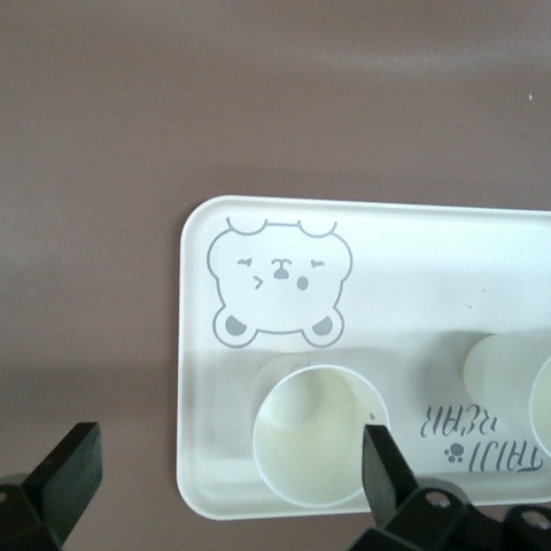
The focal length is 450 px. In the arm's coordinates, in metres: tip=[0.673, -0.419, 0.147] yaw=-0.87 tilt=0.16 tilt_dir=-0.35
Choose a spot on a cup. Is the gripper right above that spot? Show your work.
Cup: pixel (313, 408)
Spot straight below the gripper: (215, 369)
Offset right in the image ≈ 0.069 m
Offset up in the image ≈ -0.031 m
Image right, in the arm's axes = (cos(yaw), sin(yaw)) = (cos(-0.87), sin(-0.87)) = (0.645, -0.764)
Image up, in the arm's axes = (-sin(yaw), cos(yaw)) = (0.764, 0.645)
Move = offset right × image right + offset up × image up = 0.069 × (0.645, -0.764) + (-0.031) × (0.764, 0.645) = (0.021, -0.073) m
Goal = tip + move = (0.673, -0.419) + (0.021, -0.073) = (0.694, -0.492) m
Length of the move = √(0.021² + (-0.073)²) = 0.076 m
Lined up (within 0.02 m)? 0.076 ≥ 0.02, so no
